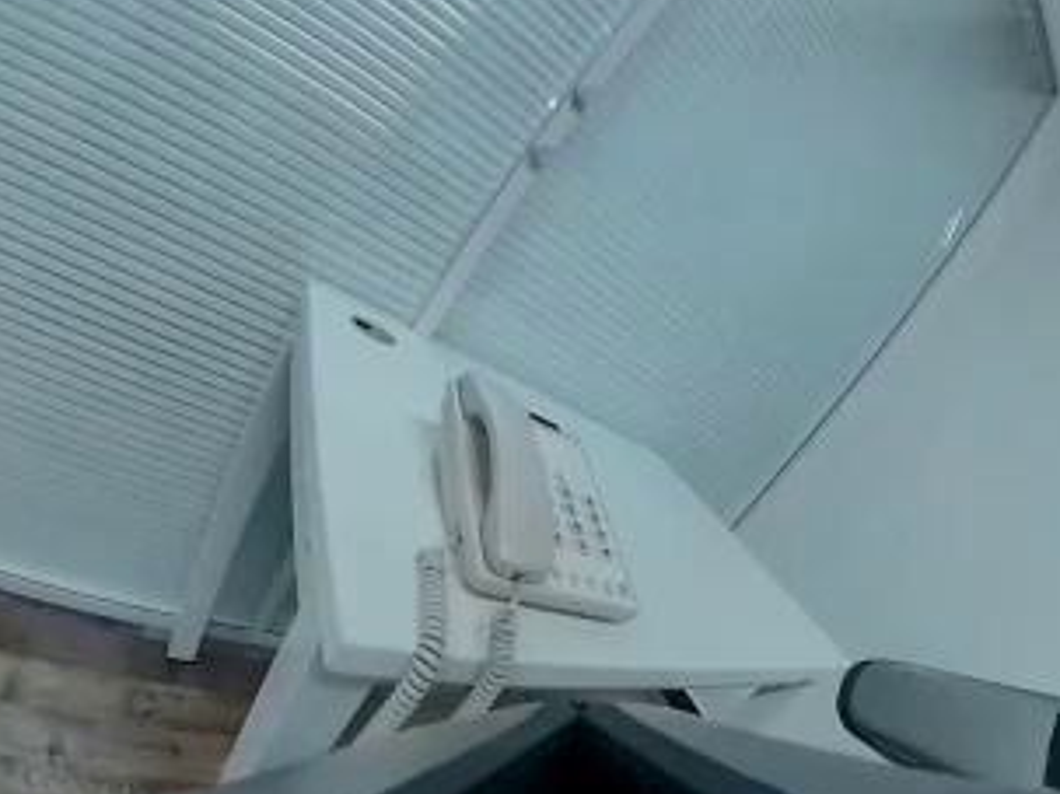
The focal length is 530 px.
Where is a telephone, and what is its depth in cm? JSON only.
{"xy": [530, 526], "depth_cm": 34.8}
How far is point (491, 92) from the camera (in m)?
0.648
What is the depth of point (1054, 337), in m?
1.026
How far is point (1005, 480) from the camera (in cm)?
105.1
